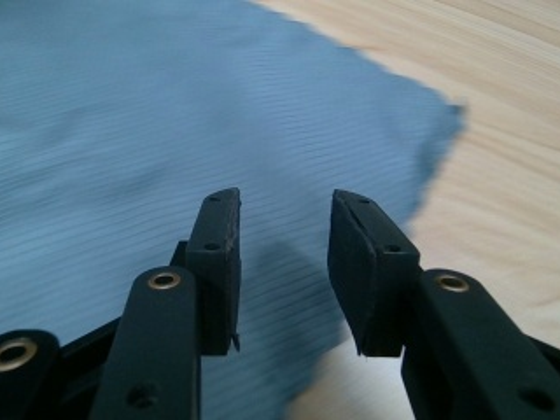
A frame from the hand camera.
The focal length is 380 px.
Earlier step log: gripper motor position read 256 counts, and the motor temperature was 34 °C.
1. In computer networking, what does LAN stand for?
Local area network
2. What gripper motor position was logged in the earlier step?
256 counts
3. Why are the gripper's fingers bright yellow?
They aren't yellow; they're black.
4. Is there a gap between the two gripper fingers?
Yes, the two fingers are apart with a gap between them.
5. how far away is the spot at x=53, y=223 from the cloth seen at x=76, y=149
3.2 centimeters.
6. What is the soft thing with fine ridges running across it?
A cloth
